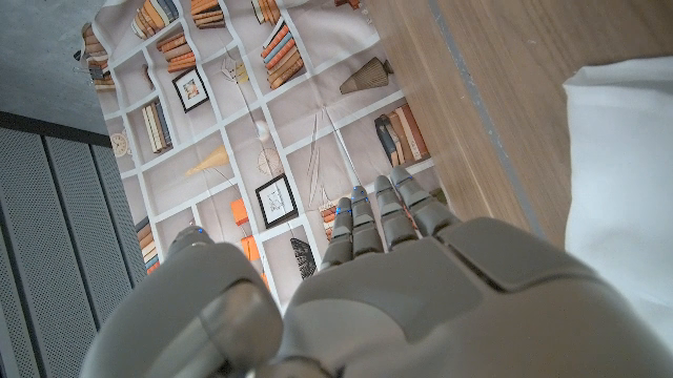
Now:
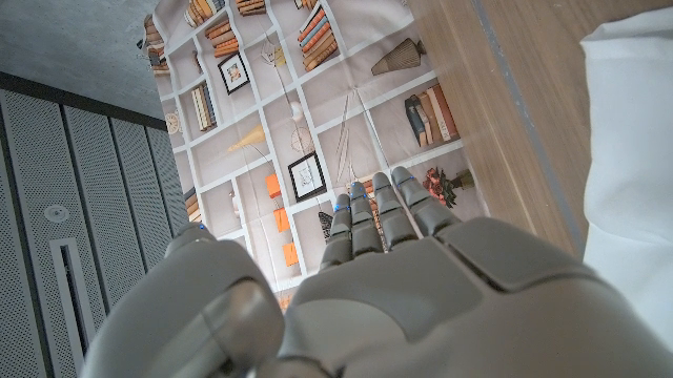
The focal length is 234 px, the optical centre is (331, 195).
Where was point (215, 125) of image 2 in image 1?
[170, 146]
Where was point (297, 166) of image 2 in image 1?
[265, 189]
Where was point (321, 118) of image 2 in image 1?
[289, 137]
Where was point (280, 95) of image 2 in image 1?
[243, 113]
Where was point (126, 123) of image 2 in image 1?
[67, 142]
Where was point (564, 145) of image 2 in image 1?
[540, 179]
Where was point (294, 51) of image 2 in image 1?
[258, 68]
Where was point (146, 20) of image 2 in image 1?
[85, 29]
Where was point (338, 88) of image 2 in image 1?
[306, 107]
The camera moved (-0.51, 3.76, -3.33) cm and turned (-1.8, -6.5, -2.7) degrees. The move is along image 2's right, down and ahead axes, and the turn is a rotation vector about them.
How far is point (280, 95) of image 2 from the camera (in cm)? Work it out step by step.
Same point in image 1: (243, 113)
Lens distortion: small, but non-square pixels can throw off triangulation
Estimated depth ≈ 70.4 cm
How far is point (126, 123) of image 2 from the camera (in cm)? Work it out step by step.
Same point in image 1: (67, 142)
Lens distortion: small
With the camera's turn undone = (67, 142) rotated by (1.8, 6.5, 2.7) degrees = (122, 130)
Shift in y = 130 - 123 = 7 px, too small to triangulate
Estimated depth ≈ 140.9 cm
